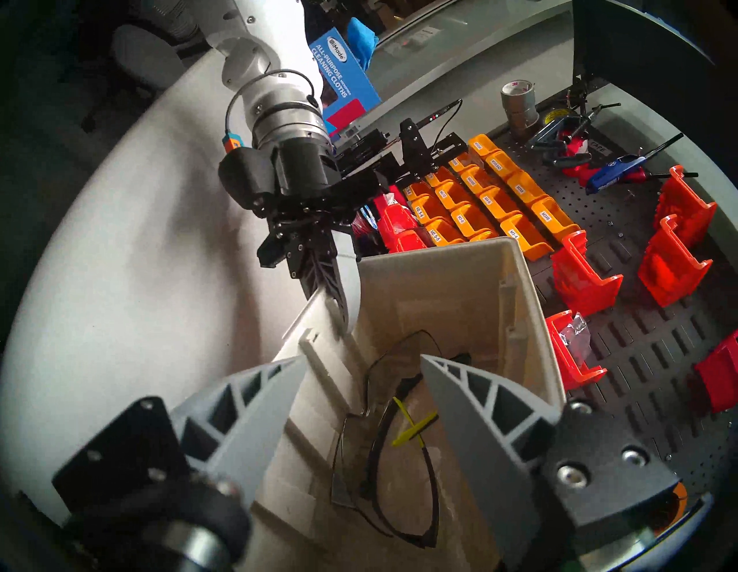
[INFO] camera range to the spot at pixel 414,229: 61 centimeters.
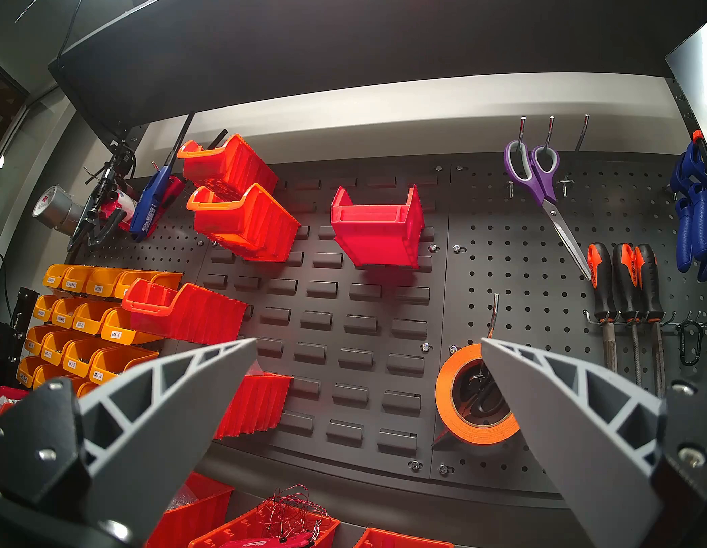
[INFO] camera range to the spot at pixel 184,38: 58 centimeters.
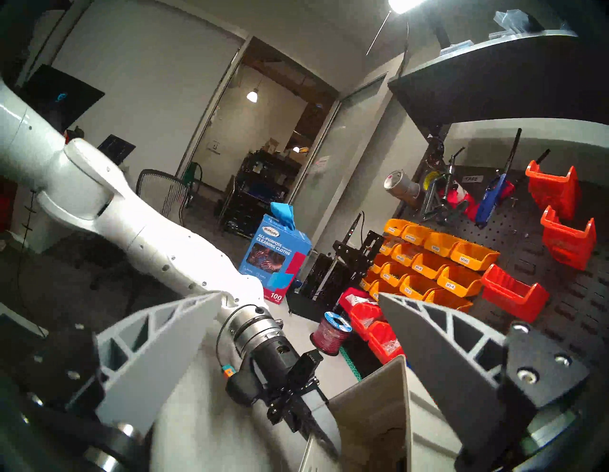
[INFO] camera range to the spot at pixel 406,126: 131 centimeters.
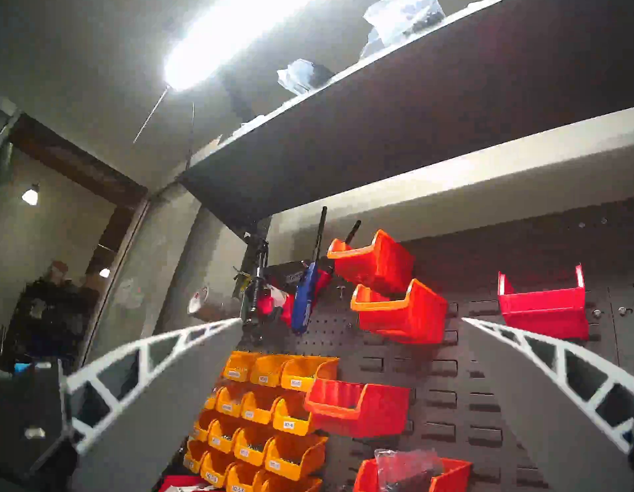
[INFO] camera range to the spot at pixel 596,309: 40 centimeters.
